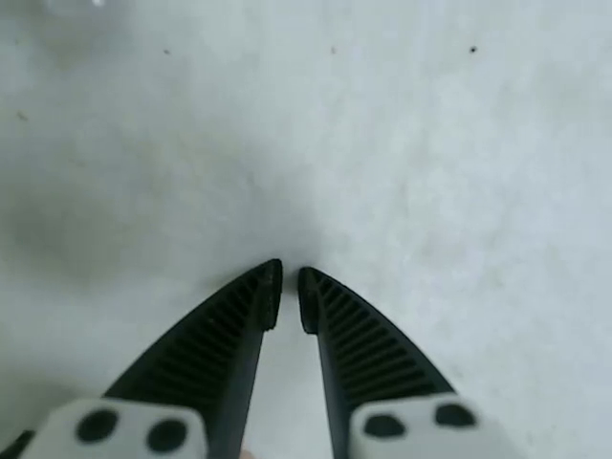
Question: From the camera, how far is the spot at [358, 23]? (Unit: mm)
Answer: 123

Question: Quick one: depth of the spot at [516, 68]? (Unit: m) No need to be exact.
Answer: 0.13

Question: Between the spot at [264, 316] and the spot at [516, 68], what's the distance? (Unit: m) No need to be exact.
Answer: 0.10

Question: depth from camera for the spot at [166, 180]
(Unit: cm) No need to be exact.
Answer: 13

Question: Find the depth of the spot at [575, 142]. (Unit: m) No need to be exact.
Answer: 0.14

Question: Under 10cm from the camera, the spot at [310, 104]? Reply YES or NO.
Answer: NO

